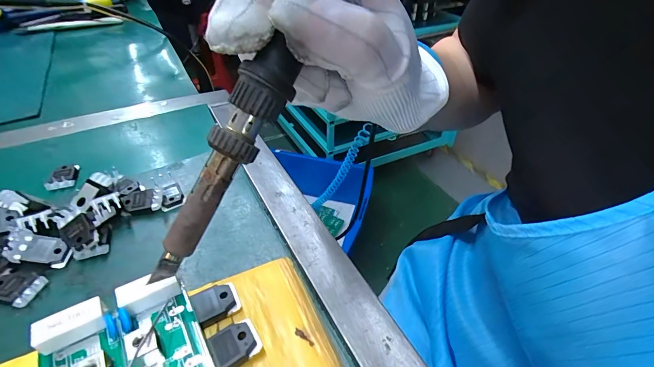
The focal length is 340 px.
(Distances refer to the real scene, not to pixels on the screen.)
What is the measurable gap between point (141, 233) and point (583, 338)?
237 millimetres

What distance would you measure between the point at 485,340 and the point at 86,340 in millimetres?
266

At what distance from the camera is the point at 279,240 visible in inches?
7.76

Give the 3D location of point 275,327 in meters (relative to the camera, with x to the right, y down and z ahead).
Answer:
(-0.022, 0.061, 0.144)

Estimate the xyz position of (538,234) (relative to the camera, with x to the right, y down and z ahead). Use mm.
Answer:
(102, 25, 163)

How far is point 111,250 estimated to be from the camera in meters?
0.194

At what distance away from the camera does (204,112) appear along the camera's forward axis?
304 mm

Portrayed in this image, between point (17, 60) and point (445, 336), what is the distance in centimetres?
56.5

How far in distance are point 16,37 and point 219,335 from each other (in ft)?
1.853

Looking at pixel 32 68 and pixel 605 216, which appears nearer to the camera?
pixel 605 216

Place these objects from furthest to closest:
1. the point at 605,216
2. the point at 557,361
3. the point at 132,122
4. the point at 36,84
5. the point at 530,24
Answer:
the point at 36,84
the point at 132,122
the point at 530,24
the point at 557,361
the point at 605,216

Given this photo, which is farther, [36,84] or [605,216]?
[36,84]

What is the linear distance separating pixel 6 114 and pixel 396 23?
347 millimetres

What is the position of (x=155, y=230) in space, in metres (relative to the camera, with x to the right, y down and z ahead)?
(-0.106, 0.029, 0.210)

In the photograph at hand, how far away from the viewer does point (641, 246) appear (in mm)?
130

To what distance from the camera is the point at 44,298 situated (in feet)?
0.561

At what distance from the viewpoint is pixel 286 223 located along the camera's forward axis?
0.667ft

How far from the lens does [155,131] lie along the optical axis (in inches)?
11.30

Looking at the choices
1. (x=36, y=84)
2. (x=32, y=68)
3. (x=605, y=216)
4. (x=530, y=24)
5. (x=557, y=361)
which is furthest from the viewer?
(x=32, y=68)

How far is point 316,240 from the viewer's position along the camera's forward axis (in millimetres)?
194

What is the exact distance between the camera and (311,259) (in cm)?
18.3

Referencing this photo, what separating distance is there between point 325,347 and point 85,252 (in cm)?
14.2

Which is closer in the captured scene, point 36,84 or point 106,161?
point 106,161
